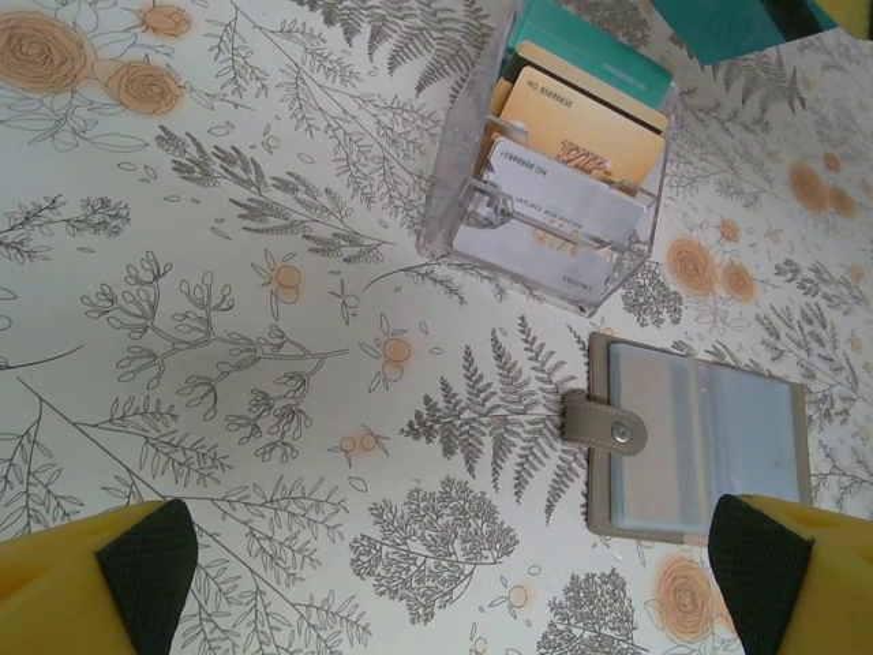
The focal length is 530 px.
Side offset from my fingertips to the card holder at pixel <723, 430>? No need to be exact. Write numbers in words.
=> right sixteen centimetres
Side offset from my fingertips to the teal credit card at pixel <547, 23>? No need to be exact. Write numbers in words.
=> right five centimetres
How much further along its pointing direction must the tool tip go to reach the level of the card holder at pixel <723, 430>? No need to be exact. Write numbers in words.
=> seventeen centimetres
